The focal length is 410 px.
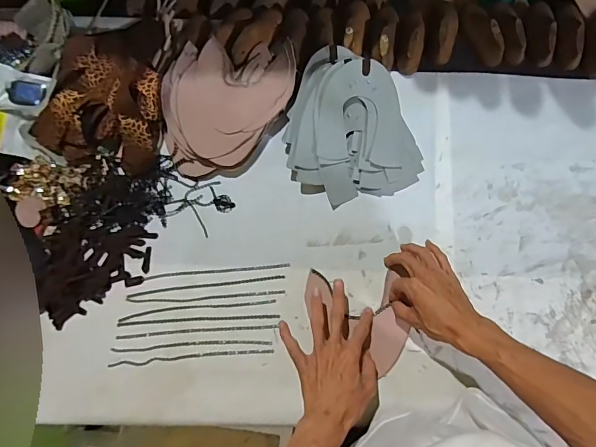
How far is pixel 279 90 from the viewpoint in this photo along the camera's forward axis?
69.7 cm

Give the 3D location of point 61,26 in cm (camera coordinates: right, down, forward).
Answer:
(-39.1, -33.7, 74.0)

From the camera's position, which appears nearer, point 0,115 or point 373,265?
point 373,265

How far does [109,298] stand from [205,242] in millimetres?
161

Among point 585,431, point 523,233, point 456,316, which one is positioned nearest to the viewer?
point 585,431

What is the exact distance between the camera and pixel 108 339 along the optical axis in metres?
0.674

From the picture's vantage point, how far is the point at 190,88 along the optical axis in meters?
0.712

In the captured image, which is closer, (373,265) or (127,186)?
(373,265)

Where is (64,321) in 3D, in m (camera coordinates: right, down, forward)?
(-0.342, 0.143, 0.701)

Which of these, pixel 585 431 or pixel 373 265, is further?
pixel 373 265

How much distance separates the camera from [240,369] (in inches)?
25.32

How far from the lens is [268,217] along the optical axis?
0.690m

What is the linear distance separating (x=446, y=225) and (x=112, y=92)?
0.574 meters

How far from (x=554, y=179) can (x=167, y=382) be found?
0.674m

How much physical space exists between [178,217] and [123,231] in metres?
0.088

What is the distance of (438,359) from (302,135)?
40.1 cm

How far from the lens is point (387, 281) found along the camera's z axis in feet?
2.083

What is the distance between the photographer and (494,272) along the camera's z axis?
2.016 ft

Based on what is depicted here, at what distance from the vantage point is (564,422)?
1.229 feet

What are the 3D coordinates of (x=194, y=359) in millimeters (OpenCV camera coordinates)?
(-145, 196, 658)

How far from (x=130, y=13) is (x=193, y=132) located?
1.142 feet

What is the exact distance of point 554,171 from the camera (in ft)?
2.061

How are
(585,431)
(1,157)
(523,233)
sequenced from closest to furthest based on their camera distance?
(585,431), (523,233), (1,157)
